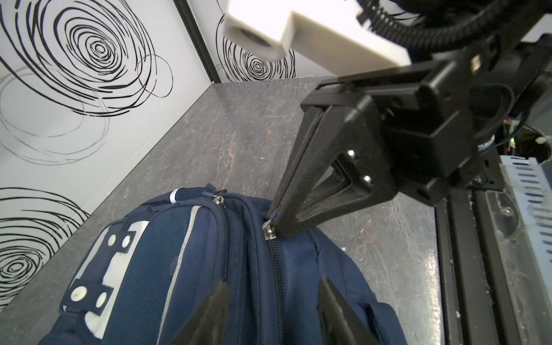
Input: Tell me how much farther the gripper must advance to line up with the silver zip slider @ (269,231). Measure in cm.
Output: Something like 4.3 centimetres.
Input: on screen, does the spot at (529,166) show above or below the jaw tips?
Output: In the image, the spot at (529,166) is above the jaw tips.
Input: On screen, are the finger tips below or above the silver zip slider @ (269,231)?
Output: The finger tips appear below the silver zip slider @ (269,231) in the image.
